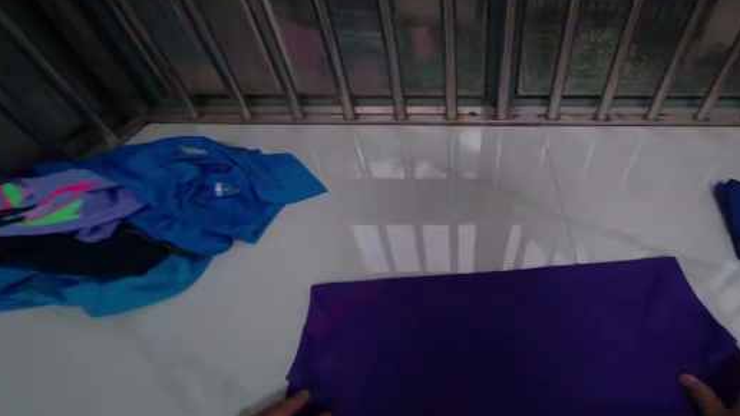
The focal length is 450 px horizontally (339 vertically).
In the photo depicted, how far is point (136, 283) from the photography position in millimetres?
640

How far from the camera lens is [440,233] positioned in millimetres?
1297

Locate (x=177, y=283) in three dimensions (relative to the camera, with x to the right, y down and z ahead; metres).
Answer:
(-0.225, 0.117, 0.642)

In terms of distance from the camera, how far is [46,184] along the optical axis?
699 mm

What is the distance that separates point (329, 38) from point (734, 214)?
0.731 metres

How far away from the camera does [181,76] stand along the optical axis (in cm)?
92.0

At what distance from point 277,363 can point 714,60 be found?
0.906m

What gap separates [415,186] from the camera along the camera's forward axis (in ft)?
3.562

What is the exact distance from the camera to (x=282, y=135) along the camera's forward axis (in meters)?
0.989

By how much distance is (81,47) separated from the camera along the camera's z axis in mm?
865

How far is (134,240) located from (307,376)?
0.326 metres

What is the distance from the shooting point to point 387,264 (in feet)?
4.743

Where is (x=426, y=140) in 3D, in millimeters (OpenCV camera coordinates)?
(121, -190, 933)

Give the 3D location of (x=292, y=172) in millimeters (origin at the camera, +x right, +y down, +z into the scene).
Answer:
(-122, -82, 796)

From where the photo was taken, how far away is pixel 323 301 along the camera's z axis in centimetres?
57.7
